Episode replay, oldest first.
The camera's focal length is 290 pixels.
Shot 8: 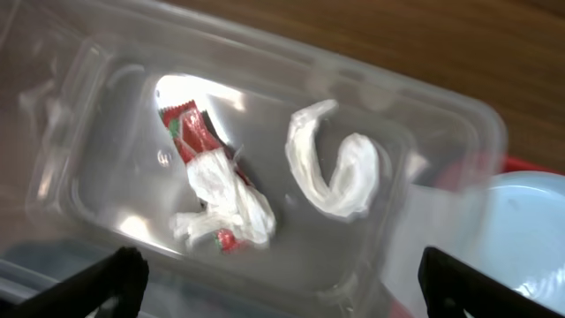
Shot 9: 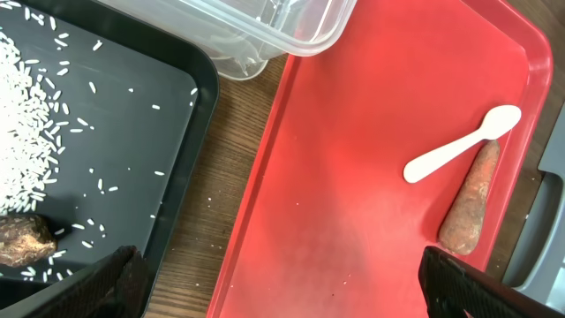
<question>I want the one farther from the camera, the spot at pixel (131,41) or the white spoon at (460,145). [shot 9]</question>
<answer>The white spoon at (460,145).</answer>
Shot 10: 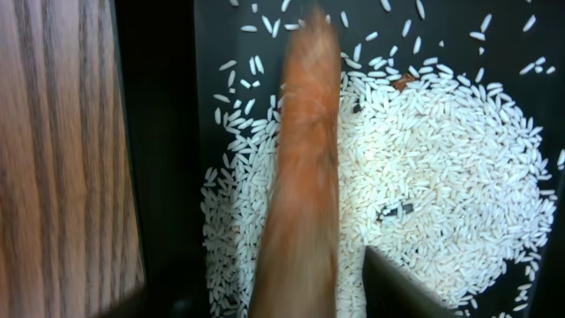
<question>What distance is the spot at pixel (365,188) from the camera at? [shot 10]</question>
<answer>13.2 centimeters.</answer>
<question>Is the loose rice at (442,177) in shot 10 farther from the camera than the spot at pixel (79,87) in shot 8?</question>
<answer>No.</answer>
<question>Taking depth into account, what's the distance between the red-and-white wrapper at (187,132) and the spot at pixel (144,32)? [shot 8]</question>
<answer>8.2 centimeters.</answer>
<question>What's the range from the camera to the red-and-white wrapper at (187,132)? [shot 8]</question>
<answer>23.9 centimeters.</answer>
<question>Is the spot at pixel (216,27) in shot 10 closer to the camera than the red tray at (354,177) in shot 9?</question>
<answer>Yes.</answer>
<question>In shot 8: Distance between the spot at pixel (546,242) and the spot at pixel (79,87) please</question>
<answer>43.2 centimeters.</answer>
